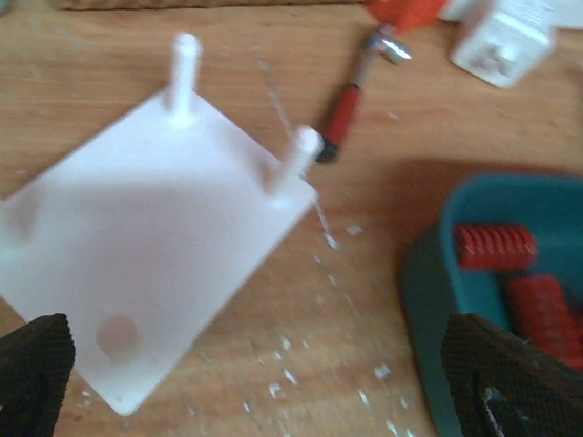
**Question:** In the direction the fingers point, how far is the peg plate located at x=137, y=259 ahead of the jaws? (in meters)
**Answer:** The peg plate located at x=137, y=259 is 0.102 meters ahead.

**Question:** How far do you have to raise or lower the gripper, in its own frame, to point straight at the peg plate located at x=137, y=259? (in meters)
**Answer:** It's 0.052 meters down in the gripper's frame.

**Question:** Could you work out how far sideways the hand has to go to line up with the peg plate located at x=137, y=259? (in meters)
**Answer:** That's 0.062 meters to the left.

